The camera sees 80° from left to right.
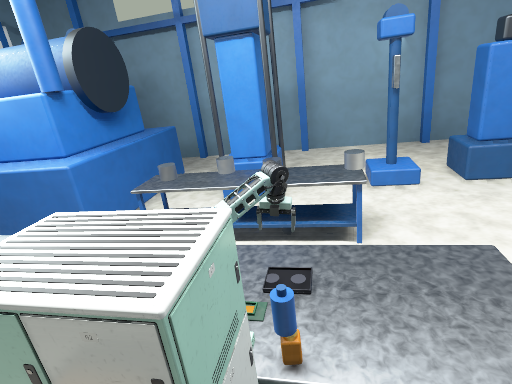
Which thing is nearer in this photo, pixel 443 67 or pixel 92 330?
pixel 92 330

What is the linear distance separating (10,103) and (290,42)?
19.719 ft

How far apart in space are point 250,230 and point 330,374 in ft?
10.347

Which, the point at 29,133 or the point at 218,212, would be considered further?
the point at 29,133

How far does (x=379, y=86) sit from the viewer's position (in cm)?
763.7

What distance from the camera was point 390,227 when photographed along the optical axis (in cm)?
399.2

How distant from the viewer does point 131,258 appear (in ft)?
1.989

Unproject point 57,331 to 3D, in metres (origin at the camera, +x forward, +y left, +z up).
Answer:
(0.514, 0.333, -0.234)

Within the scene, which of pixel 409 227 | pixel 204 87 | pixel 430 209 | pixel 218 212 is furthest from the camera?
pixel 204 87

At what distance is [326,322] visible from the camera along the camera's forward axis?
152.2cm

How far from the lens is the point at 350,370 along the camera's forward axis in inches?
49.86

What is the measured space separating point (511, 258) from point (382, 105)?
18.080 feet

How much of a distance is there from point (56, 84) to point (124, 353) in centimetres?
518.3

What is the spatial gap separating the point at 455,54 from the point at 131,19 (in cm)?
819.5

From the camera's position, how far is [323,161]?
7.227m

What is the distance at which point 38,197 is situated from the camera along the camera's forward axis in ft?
14.787

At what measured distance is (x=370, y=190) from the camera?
5235 millimetres

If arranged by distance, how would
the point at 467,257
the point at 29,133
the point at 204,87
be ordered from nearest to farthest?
the point at 467,257 < the point at 29,133 < the point at 204,87

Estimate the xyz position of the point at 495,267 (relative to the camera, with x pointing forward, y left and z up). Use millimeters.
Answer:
(1753, -1372, -433)

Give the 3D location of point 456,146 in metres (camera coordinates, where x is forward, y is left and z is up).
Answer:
(5.393, -3.535, 0.802)

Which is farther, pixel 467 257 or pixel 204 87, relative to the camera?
pixel 204 87

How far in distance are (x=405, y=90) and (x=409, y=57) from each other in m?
0.748

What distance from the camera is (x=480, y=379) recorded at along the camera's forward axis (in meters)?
1.168
